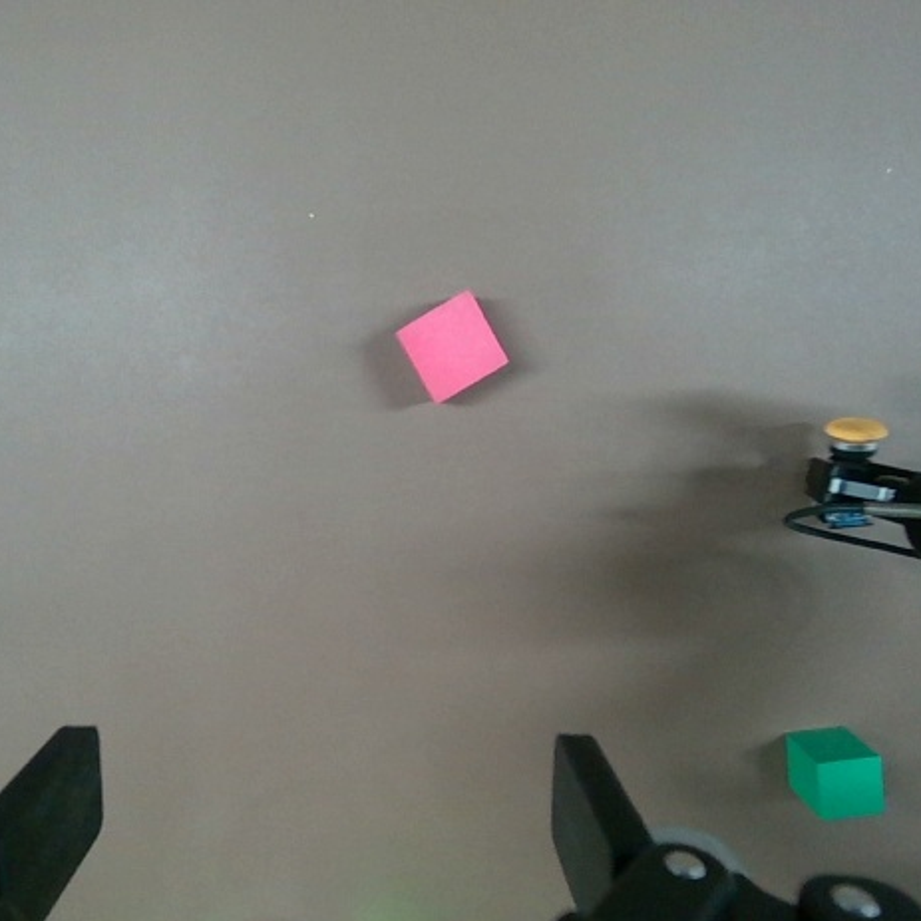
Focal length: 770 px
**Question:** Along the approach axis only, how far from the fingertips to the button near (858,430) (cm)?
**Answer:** About 31.3 cm

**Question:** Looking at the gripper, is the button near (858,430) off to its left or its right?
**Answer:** Right

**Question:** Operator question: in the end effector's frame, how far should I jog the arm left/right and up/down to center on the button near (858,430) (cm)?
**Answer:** 30.5 cm to the right; 6.9 cm up

